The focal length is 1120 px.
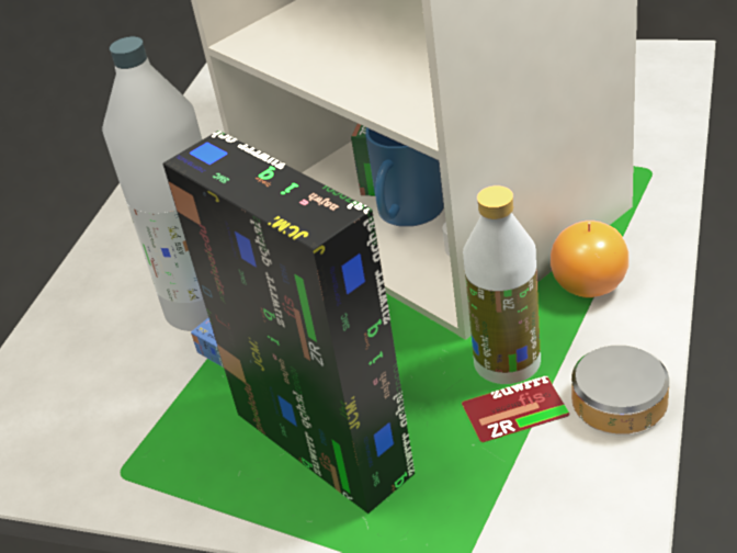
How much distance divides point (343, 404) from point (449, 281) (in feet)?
1.055

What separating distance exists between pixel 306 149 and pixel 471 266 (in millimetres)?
422

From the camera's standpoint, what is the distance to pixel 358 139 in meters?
1.245

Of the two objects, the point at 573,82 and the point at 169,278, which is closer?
the point at 573,82

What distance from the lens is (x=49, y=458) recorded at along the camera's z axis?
41.56 inches

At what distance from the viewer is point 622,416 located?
0.966 m

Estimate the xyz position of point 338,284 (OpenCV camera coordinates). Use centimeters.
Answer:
(-2.2, 0.6, 80.4)

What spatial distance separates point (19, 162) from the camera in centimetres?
264.3

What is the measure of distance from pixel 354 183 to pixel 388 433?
1.504 feet

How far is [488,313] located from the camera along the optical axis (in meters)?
0.998

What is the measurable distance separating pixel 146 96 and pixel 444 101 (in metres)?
0.276

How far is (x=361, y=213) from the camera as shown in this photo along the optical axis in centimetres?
79.4

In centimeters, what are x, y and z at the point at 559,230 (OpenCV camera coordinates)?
(19.5, -4.6, 114.5)

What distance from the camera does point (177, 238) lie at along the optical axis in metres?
1.089

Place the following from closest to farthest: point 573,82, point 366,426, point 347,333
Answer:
point 347,333, point 366,426, point 573,82

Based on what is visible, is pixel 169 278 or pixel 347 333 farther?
pixel 169 278

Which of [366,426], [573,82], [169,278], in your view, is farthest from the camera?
[169,278]

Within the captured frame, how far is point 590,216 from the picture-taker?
117.6 centimetres

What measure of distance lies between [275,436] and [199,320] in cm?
19.3

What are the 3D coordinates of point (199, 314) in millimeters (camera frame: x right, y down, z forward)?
(-175, 39, 1152)

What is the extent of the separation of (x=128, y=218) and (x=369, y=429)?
0.557 metres

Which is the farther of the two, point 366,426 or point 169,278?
point 169,278

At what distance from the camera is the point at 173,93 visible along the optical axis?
1.034m
